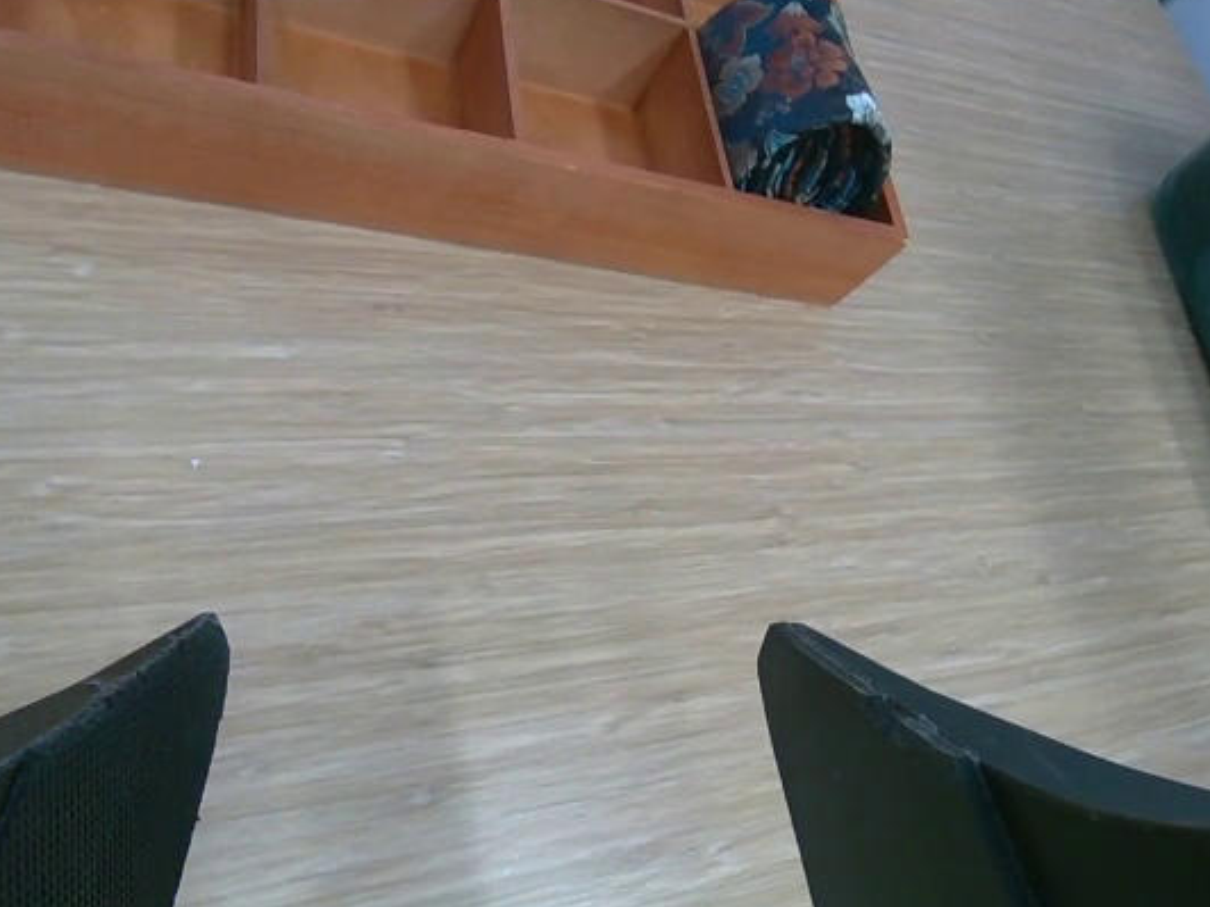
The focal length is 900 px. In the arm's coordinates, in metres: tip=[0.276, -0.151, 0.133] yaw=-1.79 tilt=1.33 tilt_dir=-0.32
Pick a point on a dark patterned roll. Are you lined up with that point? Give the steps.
Dark patterned roll: at (804, 132)
Going straight down, the gripper lands at: (346, 766)
Gap right in the image ≈ 0.132 m
Gap up in the image ≈ 0.217 m
Image right, in the arm's axes = (cos(yaw), sin(yaw)) = (cos(-1.79), sin(-1.79)) = (-0.217, -0.976)
Image up, in the arm's axes = (-sin(yaw), cos(yaw)) = (0.976, -0.217)
Move = gap right × image right + gap up × image up = 0.132 × (-0.217, -0.976) + 0.217 × (0.976, -0.217) = (0.183, -0.176) m
Target = tip + move = (0.276, -0.151) + (0.183, -0.176) = (0.459, -0.327) m
Distance to move = √(0.183² + (-0.176)²) = 0.254 m
Lined up (within 0.02 m)? 0.254 ≥ 0.02, so no
